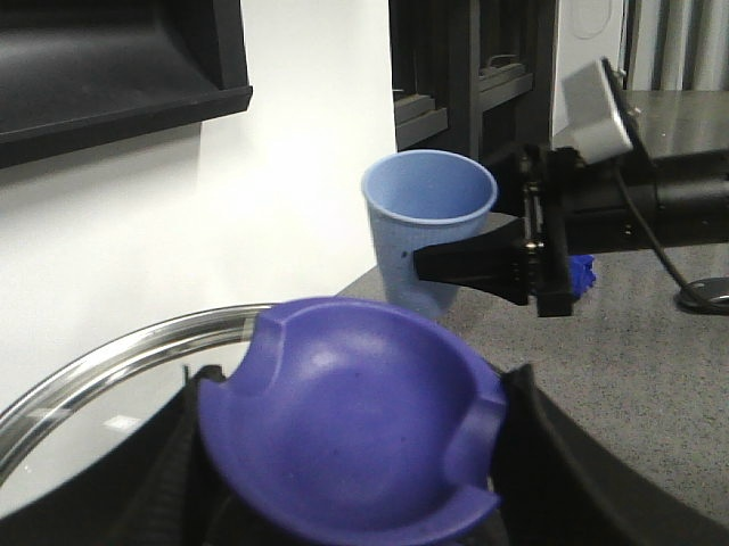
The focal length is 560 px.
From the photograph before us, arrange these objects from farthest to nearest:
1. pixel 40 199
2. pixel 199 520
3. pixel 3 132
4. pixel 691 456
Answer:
pixel 691 456 > pixel 40 199 > pixel 3 132 > pixel 199 520

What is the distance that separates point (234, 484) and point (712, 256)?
3.080ft

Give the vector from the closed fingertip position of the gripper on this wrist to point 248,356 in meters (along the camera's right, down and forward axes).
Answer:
(-0.024, -0.010, 0.003)

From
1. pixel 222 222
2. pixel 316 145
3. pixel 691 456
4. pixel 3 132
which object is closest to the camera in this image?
pixel 3 132

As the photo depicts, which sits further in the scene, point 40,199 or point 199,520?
point 40,199

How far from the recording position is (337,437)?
0.114 m

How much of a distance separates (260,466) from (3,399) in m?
0.445

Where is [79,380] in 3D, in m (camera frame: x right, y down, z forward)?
(-0.108, 0.049, 0.214)

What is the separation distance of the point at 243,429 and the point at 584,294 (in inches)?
29.58

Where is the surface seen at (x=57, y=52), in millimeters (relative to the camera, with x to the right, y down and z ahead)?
(-224, -144, 414)

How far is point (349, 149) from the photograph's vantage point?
2.643 feet

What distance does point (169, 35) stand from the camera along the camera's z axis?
0.495m

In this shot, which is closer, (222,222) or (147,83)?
(147,83)

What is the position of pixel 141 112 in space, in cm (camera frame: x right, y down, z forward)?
(-17.3, -10.7, 43.9)

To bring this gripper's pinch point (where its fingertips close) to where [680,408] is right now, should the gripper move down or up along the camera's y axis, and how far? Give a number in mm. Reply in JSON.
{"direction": "down", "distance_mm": 124}

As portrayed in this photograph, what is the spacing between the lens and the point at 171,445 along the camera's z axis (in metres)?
0.097

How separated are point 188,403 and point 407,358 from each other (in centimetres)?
4.7

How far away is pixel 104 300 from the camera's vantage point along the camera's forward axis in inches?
20.19

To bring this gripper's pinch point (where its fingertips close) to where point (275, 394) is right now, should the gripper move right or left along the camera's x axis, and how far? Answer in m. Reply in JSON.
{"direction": "left", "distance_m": 0.018}

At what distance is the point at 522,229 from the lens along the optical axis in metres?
0.339

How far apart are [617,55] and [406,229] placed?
7.628 ft

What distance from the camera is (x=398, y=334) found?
0.129m

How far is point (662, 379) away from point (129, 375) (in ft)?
1.858

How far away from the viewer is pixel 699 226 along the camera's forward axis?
1.055 ft

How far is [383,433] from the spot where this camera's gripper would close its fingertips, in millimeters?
6

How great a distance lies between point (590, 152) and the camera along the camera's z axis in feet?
1.008

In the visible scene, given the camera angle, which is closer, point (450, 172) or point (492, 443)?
point (492, 443)
